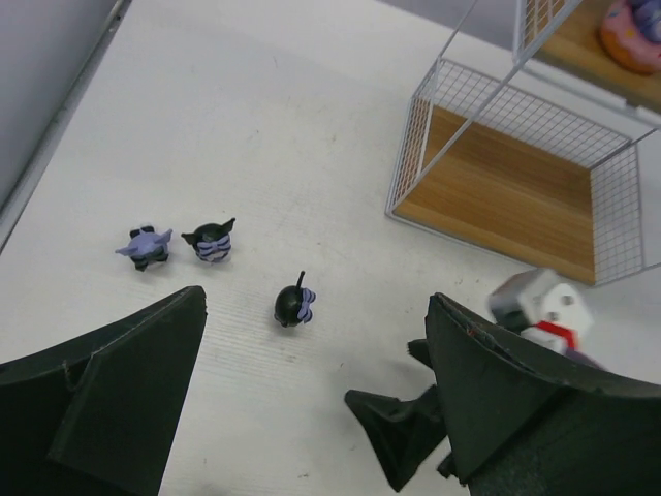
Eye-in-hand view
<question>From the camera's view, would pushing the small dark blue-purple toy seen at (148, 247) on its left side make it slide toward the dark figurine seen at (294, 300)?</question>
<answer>yes</answer>
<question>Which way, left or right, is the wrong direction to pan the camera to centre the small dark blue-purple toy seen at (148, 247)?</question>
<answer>right</answer>
